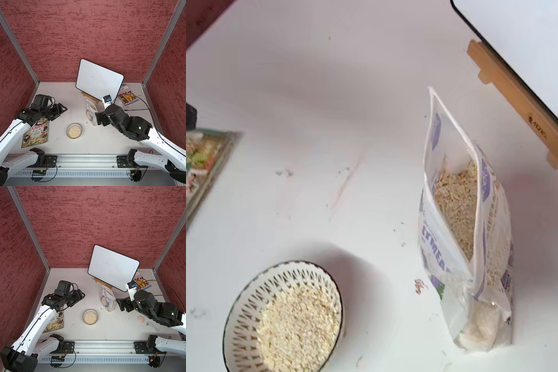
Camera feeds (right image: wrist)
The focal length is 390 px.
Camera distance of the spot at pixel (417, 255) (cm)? Around 43.8 centimetres.
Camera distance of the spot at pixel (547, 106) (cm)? Around 41.2 centimetres.
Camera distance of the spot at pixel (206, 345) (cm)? Around 46.3 centimetres.
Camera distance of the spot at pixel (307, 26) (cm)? Around 67.4 centimetres.
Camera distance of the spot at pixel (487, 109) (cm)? Around 50.0 centimetres.
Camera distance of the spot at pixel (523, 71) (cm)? Around 43.4 centimetres.
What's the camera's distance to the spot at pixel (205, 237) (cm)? Around 53.0 centimetres.
